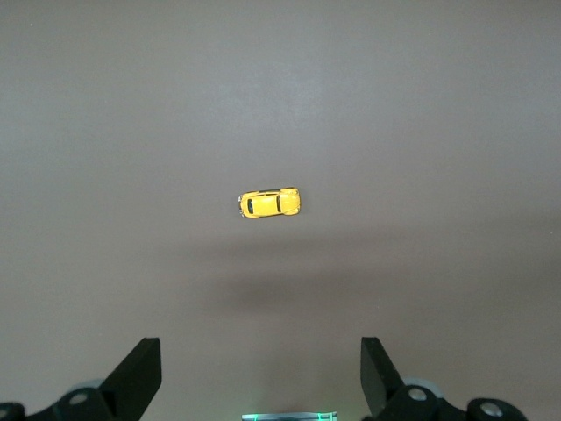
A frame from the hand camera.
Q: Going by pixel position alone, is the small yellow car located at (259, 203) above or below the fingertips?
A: Above.
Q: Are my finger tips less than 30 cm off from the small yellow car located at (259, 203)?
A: No.
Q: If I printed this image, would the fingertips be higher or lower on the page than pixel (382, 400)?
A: Higher.
